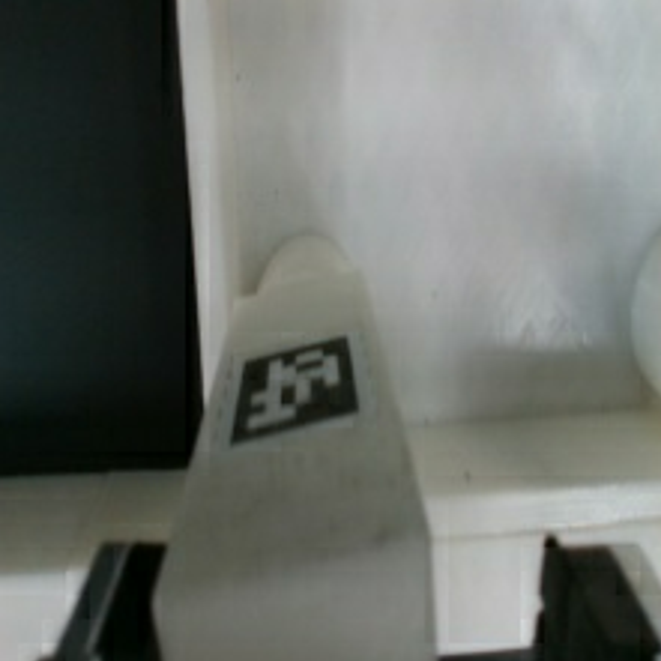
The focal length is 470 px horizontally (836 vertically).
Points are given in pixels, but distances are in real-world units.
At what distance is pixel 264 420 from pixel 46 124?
9.4cm

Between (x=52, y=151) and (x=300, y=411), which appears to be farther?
(x=52, y=151)

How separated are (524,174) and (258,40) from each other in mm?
76

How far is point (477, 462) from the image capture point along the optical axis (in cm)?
13.0

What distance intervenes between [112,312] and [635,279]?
6.03 inches

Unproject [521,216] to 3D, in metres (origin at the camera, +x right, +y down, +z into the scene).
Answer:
(0.055, -0.018, 0.135)

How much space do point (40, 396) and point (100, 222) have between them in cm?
3.6

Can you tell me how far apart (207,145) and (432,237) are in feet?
0.212

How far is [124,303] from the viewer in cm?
13.6

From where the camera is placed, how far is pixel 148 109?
0.416 feet

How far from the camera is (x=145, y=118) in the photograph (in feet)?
0.418

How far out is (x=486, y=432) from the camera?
0.140 m

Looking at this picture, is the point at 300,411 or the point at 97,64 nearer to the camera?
the point at 300,411

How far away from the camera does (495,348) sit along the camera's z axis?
0.141m

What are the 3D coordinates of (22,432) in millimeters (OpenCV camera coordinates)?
(-92, 17, 142)

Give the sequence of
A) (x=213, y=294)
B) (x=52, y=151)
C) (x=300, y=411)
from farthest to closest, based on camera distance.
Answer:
(x=52, y=151), (x=213, y=294), (x=300, y=411)

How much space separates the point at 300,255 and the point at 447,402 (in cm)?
5.2

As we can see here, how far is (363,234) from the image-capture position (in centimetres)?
13.3

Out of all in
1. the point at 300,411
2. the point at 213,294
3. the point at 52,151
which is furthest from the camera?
the point at 52,151

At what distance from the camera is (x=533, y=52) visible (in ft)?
0.418

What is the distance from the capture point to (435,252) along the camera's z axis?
13.5cm

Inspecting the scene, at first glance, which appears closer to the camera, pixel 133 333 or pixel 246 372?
pixel 246 372

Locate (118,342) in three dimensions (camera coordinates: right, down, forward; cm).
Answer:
(-6.2, 0.2, 13.8)
